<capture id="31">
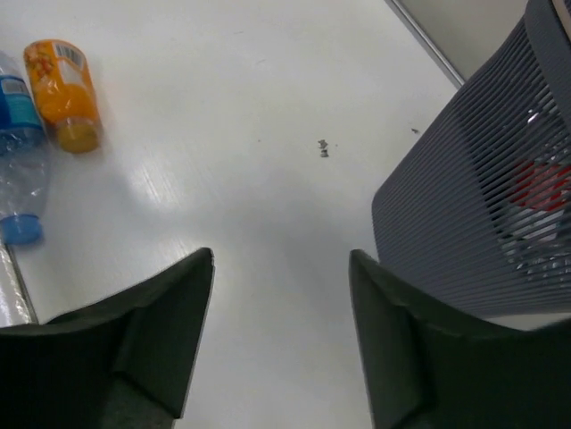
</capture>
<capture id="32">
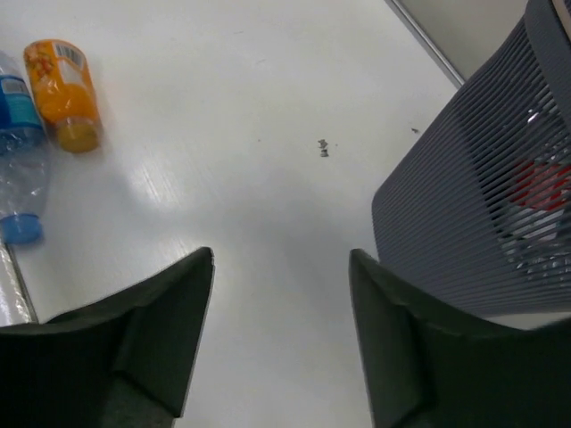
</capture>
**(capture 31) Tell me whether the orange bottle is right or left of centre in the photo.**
Left

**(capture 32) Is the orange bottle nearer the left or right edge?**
Left

